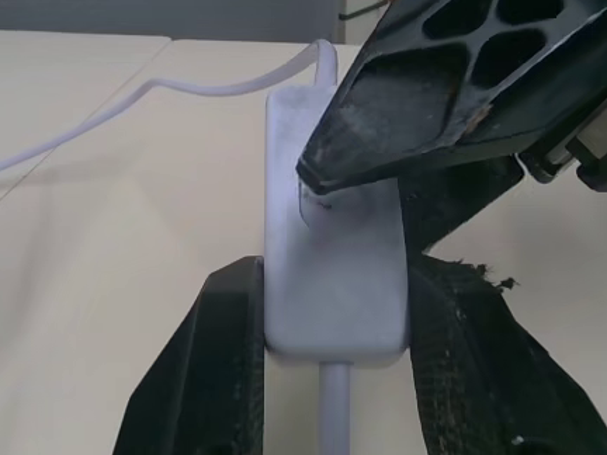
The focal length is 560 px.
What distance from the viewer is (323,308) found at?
0.090 metres

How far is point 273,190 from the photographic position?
99mm

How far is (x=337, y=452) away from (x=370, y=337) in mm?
20

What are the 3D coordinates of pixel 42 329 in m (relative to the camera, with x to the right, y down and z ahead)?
(-0.120, 0.047, 0.251)

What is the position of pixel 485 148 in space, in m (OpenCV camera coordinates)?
(0.023, -0.010, 0.070)

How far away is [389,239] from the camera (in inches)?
3.68

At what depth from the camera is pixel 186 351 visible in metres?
0.071

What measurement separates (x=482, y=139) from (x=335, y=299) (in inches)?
1.39

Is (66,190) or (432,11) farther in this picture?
(66,190)

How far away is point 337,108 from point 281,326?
0.118 ft

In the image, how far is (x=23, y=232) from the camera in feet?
1.014

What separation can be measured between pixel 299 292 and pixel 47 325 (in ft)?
0.669

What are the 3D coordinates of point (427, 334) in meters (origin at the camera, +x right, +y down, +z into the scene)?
(0.018, 0.016, 0.082)

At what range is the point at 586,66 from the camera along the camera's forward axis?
70 millimetres

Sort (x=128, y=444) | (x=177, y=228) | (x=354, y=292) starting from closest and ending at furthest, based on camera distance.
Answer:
(x=128, y=444) → (x=354, y=292) → (x=177, y=228)

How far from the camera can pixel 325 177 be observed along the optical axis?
7.3 cm

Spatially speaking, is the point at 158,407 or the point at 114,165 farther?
the point at 114,165

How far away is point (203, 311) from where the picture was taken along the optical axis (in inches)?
2.95

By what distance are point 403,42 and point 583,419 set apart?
5.2cm

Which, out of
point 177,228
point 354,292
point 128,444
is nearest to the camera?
point 128,444

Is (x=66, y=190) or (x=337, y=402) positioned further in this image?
(x=66, y=190)

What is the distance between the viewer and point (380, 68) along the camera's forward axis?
0.074 meters

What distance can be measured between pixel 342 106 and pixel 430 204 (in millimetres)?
49
